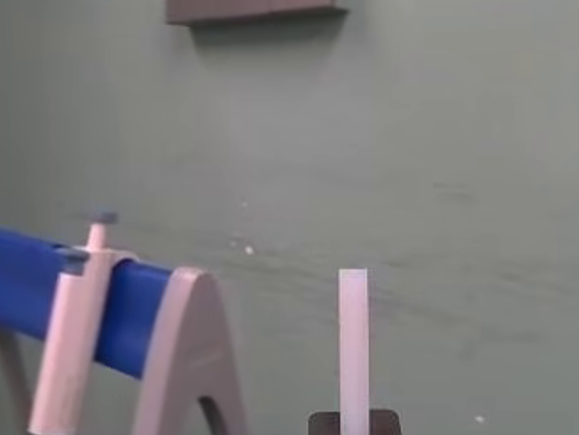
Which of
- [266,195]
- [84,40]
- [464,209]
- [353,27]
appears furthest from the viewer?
[84,40]

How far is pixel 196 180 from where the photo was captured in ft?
3.081

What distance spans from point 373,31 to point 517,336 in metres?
0.353

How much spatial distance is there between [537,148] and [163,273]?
39.4cm

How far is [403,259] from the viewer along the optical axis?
763mm

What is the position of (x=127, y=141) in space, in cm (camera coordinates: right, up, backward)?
(-23.3, 11.0, -101.3)

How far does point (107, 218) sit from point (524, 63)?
42.3 centimetres

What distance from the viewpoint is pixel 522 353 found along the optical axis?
69.4 centimetres

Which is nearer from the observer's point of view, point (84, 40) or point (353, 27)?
point (353, 27)

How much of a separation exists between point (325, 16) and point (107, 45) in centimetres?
38.3

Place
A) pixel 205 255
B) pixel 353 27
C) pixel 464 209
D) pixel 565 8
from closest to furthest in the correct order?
pixel 565 8 < pixel 464 209 < pixel 353 27 < pixel 205 255

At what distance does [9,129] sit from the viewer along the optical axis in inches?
46.89

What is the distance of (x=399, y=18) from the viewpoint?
73.3 centimetres

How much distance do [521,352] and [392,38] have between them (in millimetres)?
349

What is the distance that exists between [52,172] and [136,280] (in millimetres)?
735

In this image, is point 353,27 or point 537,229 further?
point 353,27

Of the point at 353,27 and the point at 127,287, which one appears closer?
the point at 127,287

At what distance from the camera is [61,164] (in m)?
1.114

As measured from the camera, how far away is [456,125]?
0.709m

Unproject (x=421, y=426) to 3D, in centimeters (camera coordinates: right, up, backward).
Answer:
(14.4, -22.8, -77.4)

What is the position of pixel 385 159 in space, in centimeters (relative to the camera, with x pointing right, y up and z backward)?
(10.5, 6.4, -76.3)

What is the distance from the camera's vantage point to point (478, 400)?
0.728 metres

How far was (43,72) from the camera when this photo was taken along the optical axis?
111.9cm
